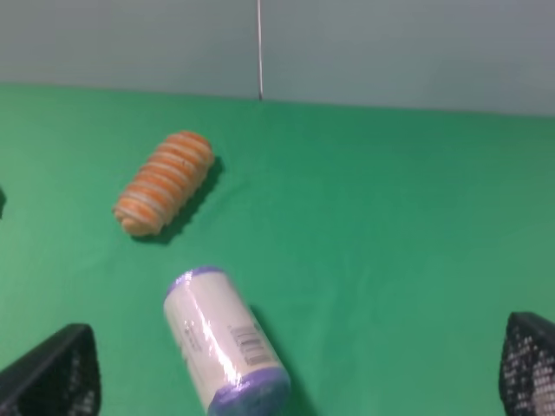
[request] Need the farther of the point at x=517, y=93 and the point at x=364, y=320 from the camera.
A. the point at x=517, y=93 B. the point at x=364, y=320
[reply] A.
[request] Tell me how far into the scene the point at x=534, y=302 sits, measured from the camera.
A. 70.6 cm B. 22.2 cm C. 32.6 cm D. 48.0 cm
[reply] D.
[request] Which is the more distant of the point at x=406, y=367 and the point at x=101, y=69?
A. the point at x=101, y=69 B. the point at x=406, y=367
[reply] A.
[request] Distance from the point at x=517, y=93 to the point at x=534, y=302?
A. 60.0 cm B. 115.7 cm C. 31.1 cm
[reply] C.
[request] How far does the point at x=298, y=336 lie from the point of view of this shot?
A. 44.8 cm B. 94.6 cm C. 200.1 cm
[reply] A.
[request] Work out how far the point at x=126, y=331 is from the camera's viewpoint.
A. 45.0 cm B. 23.0 cm
[reply] A.
